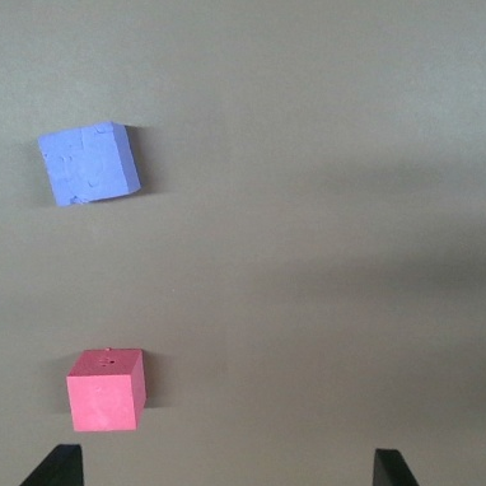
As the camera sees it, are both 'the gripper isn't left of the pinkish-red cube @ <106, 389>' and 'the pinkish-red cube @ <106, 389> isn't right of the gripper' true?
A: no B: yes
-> B
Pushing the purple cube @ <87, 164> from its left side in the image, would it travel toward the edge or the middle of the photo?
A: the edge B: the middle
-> B
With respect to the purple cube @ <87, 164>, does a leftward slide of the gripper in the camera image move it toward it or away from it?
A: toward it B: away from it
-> A
